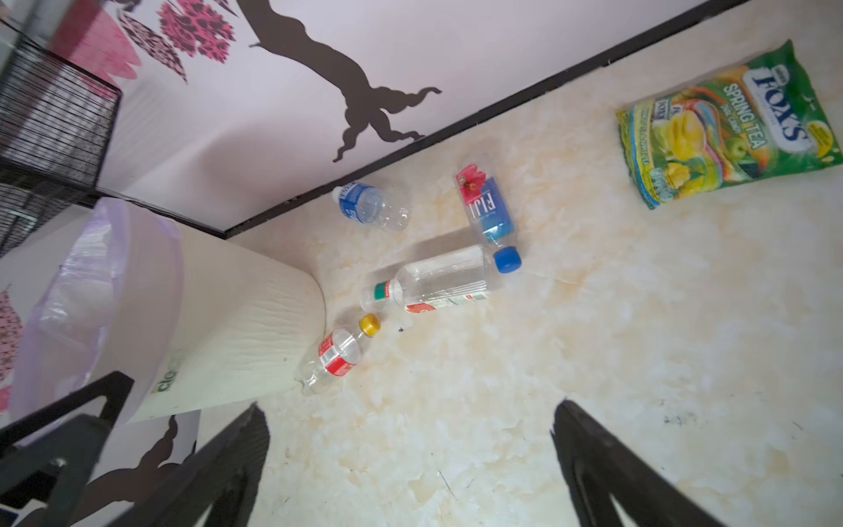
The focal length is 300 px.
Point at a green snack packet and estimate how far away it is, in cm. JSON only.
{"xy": [742, 128], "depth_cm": 29.8}
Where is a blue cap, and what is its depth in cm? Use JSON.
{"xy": [507, 258], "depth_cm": 36.8}
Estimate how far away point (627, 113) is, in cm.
36.1
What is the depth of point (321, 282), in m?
0.580
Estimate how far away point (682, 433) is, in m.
0.284
